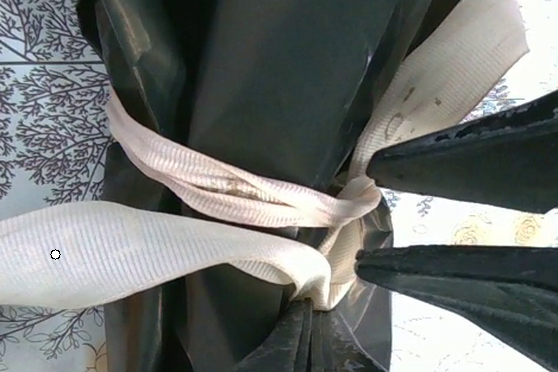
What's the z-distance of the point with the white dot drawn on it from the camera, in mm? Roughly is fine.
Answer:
104 millimetres.
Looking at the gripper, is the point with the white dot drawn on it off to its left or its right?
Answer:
Left.
